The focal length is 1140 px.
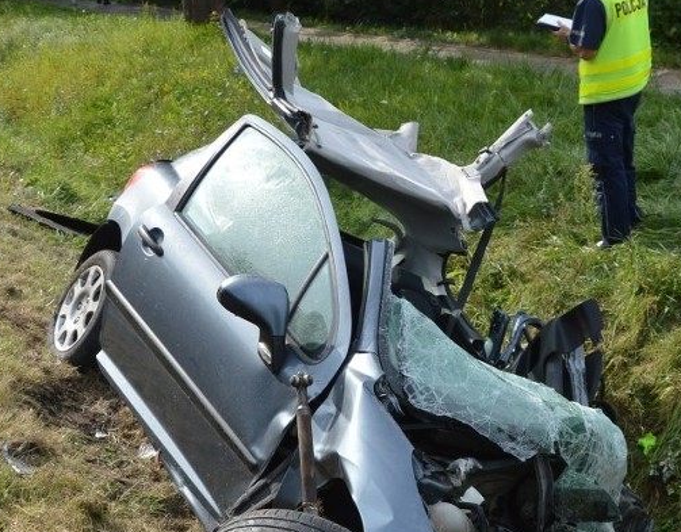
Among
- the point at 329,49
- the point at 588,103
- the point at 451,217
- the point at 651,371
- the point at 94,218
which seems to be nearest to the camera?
the point at 451,217

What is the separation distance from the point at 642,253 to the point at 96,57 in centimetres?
997

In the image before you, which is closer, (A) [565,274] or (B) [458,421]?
(B) [458,421]

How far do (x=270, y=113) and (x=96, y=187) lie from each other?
71.0 inches

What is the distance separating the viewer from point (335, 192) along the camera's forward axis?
28.7 ft

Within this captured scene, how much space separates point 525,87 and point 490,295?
4.31 meters

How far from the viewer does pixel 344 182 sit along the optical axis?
499cm

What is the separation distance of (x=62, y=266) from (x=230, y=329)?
3.86 metres

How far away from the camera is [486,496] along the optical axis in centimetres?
408

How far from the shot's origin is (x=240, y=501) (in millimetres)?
3931

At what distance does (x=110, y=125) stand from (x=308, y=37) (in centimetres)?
582

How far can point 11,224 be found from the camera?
8.85 m

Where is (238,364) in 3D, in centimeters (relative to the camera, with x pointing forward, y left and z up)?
(420, 37, -36)

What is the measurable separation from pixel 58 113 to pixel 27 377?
8118mm

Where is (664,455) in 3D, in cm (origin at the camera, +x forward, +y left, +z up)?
(574, -164, -96)

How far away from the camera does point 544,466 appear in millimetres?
3996

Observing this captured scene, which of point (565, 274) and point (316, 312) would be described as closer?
point (316, 312)

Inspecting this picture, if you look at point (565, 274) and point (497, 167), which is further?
point (565, 274)

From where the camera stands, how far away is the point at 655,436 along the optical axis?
19.4 ft

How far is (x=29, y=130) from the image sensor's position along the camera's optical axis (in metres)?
13.2

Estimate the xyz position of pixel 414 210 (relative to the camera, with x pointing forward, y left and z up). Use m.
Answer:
(5.18, -0.34, 0.25)

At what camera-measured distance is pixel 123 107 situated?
1270 cm

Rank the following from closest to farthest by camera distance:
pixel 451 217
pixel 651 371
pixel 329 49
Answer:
pixel 451 217
pixel 651 371
pixel 329 49
